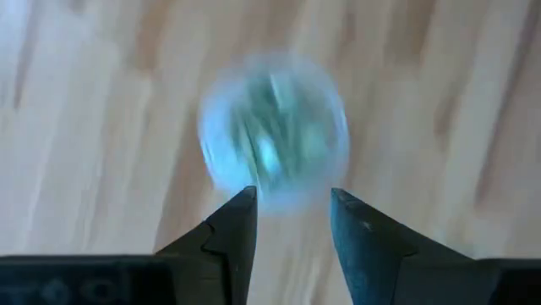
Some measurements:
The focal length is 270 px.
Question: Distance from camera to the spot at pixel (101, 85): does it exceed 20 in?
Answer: No

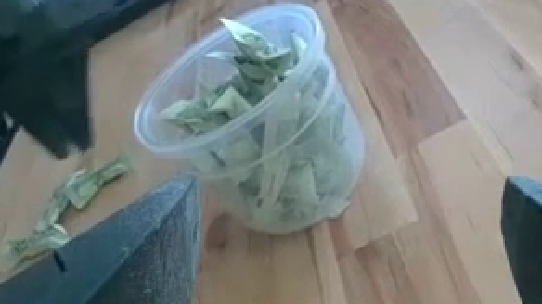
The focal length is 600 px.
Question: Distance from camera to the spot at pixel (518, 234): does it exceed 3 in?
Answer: Yes

